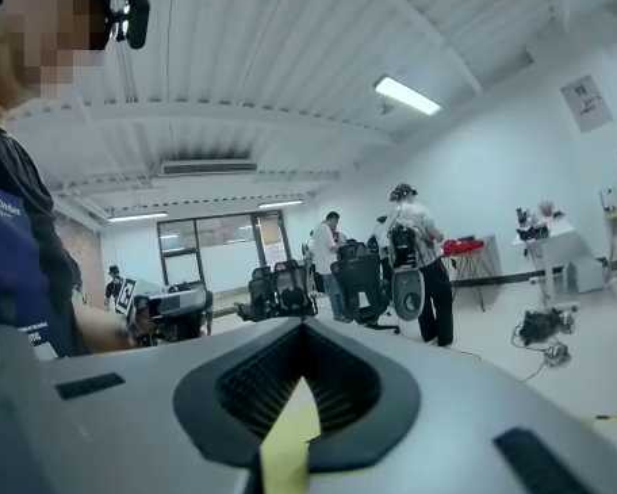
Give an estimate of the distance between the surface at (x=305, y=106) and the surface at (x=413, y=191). 5.6 feet
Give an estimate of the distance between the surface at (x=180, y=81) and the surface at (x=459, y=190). 12.9 feet
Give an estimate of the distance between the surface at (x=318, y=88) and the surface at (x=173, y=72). 5.1 feet
